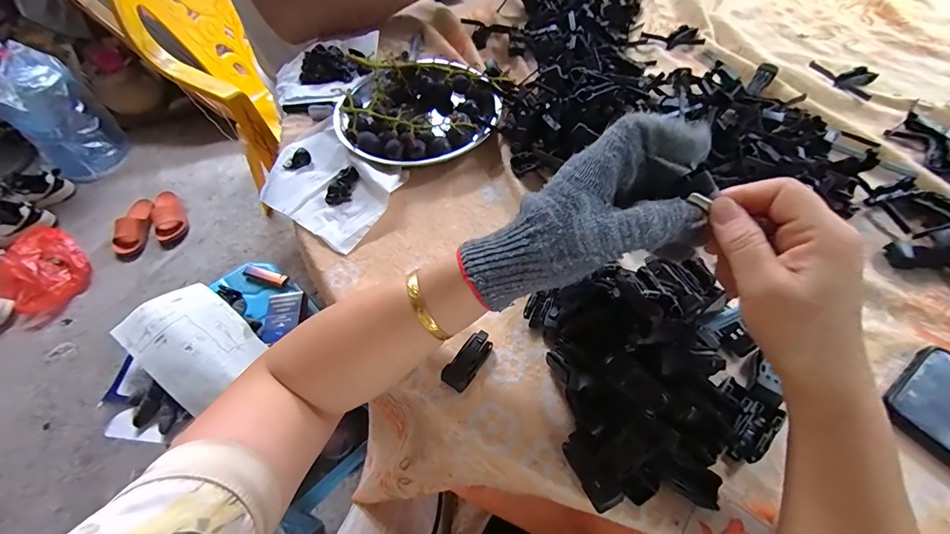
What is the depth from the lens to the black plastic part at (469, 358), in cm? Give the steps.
Opposite edges: (487, 333), (450, 386)
Real size parallel to the image plane ≈ 5.1 cm
Size in the image = √((487 − 450)² + (386 − 333)²) = 65 px
Focal length ≈ 420 px
Distance from the camera = focal length × real size / size in the image = 420 × 5.1 / 65 = 33.0 cm
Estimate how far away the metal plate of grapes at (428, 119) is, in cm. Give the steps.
Opposite edges: (333, 113), (502, 111)
Real size parallel to the image plane ≈ 19.1 cm
Size in the image = √((502 − 333)² + (113 − 111)²) = 169 px
Distance from the camera = focal length × real size / size in the image = 420 × 19.1 / 169 = 47.5 cm
